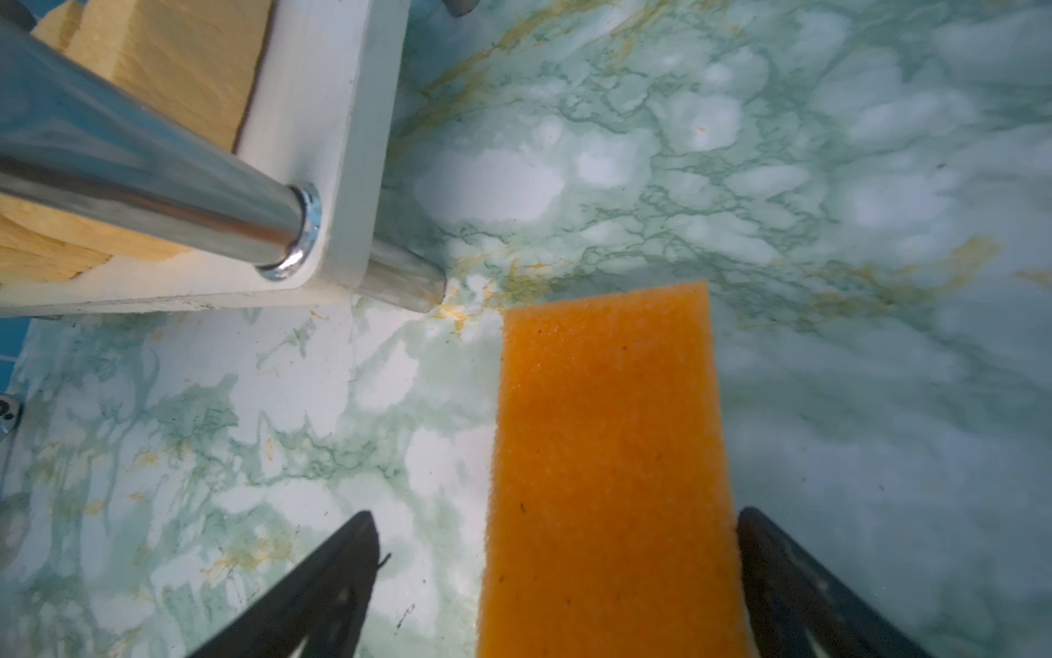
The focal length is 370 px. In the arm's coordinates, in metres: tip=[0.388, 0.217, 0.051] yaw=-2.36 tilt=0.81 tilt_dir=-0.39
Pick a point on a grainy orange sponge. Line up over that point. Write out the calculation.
Grainy orange sponge: pixel (611, 546)
Where the gripper would land: (550, 529)
Offset right in the picture: about 0.016 m
Offset up in the picture: about -0.003 m
Picture right, in the arm's axes = (cos(yaw), sin(yaw)) = (cos(-2.36), sin(-2.36)) = (-0.710, -0.704)
Picture up, in the arm's axes = (-sin(yaw), cos(yaw)) = (0.704, -0.710)
Move = offset right * picture right + offset up * picture up = 0.016 * (-0.710, -0.704) + (-0.003) * (0.704, -0.710) = (-0.013, -0.009) m
New position = tip + move = (0.388, 0.217) + (-0.013, -0.009) = (0.375, 0.208) m
Length of the move = sqrt((-0.013)^2 + (-0.009)^2) = 0.016 m
Lined up before the move (within 0.02 m)? 0.016 < 0.02, so yes
